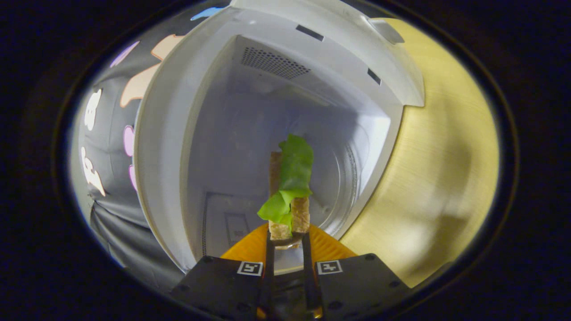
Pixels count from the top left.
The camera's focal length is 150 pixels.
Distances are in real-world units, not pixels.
distance from the point at x=304, y=223 to the point at x=291, y=157	2.5 inches
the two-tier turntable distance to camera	Not found
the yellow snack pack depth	Can't see any yellow snack pack
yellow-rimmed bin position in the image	Yellow-rimmed bin not visible
